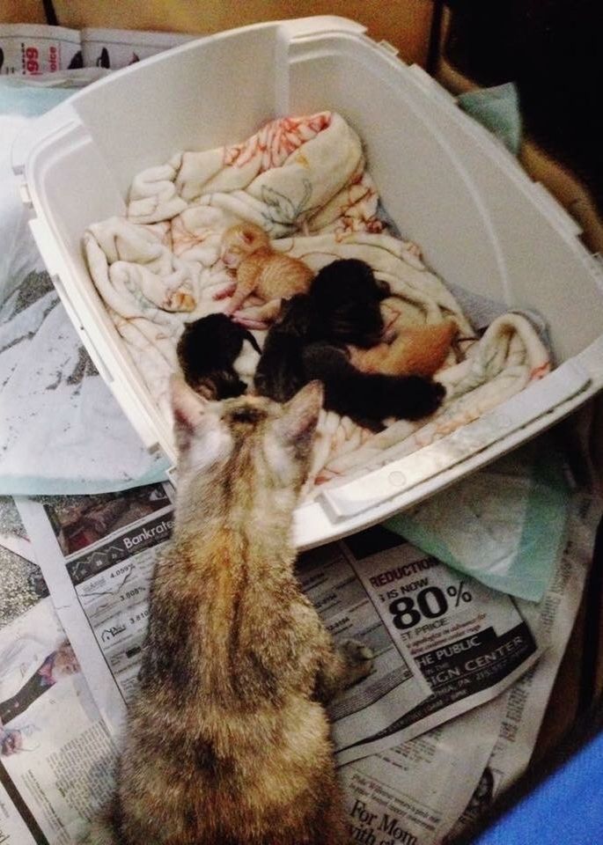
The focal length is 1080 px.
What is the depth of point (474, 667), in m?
0.717
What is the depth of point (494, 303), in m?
0.797
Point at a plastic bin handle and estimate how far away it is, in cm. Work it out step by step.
Pixel: (457, 444)
Opposite edges: (330, 513), (586, 373)
Size in pixels = sqrt((586 - 330)^2 + (513 - 373)^2) = 292 px
True size ≈ 17.3 cm
Distance from the camera = focal length * true size / size in pixels = 1080 * 17.3 / 292 = 64.0 cm
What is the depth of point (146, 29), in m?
0.886
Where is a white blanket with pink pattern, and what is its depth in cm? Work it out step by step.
Pixel: (309, 228)
Opposite edges: (129, 196), (527, 383)
Size in pixels = sqrt((527 - 129)^2 + (383 - 196)^2) = 440 px
True size ≈ 34.5 cm
Distance from the camera = focal length * true size / size in pixels = 1080 * 34.5 / 440 = 84.7 cm
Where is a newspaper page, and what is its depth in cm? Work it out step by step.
Pixel: (346, 590)
Opposite edges: (40, 558), (525, 667)
Size in pixels = sqrt((525 - 40)^2 + (667 - 558)^2) = 497 px
True size ≈ 34.0 cm
Distance from the camera = focal length * true size / size in pixels = 1080 * 34.0 / 497 = 73.9 cm
